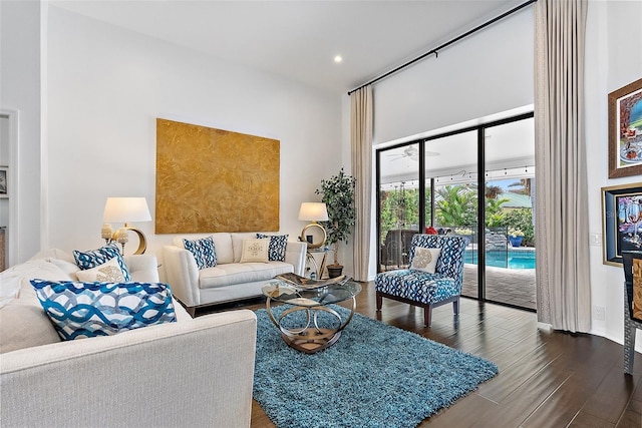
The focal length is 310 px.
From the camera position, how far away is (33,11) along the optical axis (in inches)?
124

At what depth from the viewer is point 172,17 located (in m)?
3.63

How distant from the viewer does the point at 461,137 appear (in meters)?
4.41

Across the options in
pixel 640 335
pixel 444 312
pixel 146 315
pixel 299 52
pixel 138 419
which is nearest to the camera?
pixel 138 419

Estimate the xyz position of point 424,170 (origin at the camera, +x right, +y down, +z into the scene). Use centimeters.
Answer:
(161, -67, 483)

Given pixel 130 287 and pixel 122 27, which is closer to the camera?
pixel 130 287

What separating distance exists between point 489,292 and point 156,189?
14.8 ft

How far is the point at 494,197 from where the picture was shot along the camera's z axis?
4035 mm

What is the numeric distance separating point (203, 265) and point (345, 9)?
3.37 metres

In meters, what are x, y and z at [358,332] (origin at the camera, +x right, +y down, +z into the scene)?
(0.35, 1.09, 2.88)

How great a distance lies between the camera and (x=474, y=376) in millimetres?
2107

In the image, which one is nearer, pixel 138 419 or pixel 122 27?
pixel 138 419

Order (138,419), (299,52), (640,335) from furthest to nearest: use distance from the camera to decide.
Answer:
1. (299,52)
2. (640,335)
3. (138,419)

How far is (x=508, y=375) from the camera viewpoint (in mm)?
2164

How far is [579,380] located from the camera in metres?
2.10

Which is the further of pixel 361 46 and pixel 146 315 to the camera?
pixel 361 46

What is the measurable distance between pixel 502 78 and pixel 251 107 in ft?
11.2

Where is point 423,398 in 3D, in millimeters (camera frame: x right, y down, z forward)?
(612, 1098, 1858)

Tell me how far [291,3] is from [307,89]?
210 cm

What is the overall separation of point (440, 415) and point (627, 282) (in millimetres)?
1665

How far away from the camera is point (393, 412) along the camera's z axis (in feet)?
5.68

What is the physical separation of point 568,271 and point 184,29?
5.01m

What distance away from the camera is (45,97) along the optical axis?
3348 millimetres
